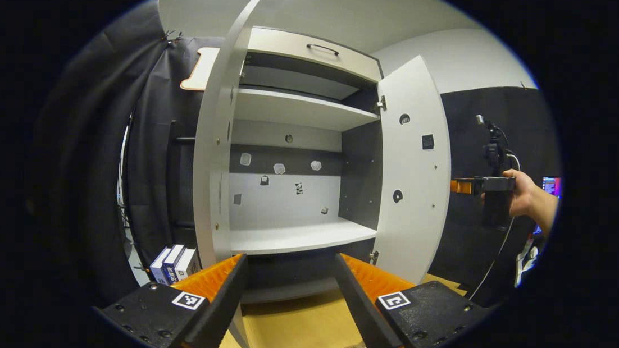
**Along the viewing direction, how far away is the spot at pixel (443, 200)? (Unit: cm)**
33.8 cm.

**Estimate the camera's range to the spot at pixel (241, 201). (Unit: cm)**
60.5 cm.

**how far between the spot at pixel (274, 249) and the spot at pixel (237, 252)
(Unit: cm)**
9.2 cm.

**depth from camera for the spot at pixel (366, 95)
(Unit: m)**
0.607 m.

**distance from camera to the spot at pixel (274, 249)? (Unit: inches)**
15.7 in.

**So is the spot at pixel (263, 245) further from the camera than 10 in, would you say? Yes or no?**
Yes.

